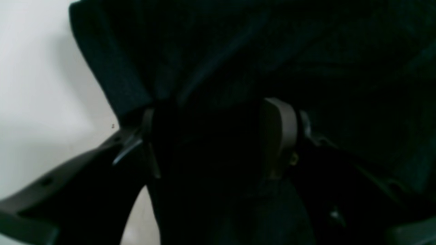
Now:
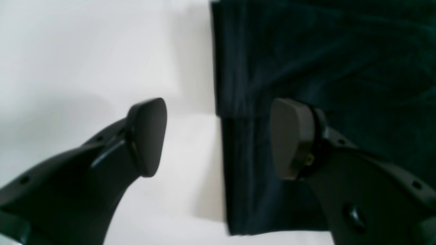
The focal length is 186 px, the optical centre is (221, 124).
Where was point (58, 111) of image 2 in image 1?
out of view
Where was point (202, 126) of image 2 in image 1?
hidden
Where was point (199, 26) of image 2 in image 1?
[44, 78]
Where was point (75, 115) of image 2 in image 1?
out of view
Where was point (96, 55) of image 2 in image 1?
out of view
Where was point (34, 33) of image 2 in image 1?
out of view
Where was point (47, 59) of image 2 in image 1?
out of view
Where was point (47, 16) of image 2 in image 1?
out of view
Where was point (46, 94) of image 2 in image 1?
out of view
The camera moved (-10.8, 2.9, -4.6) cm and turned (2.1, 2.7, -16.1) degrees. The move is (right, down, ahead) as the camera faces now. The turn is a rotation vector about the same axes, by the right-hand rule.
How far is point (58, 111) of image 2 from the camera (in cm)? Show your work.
In image 1: out of view, so can't triangulate
Estimated depth ≈ 20.3 cm
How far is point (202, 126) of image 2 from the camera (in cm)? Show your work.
In image 1: hidden, so can't triangulate
Estimated depth ≈ 18.5 cm
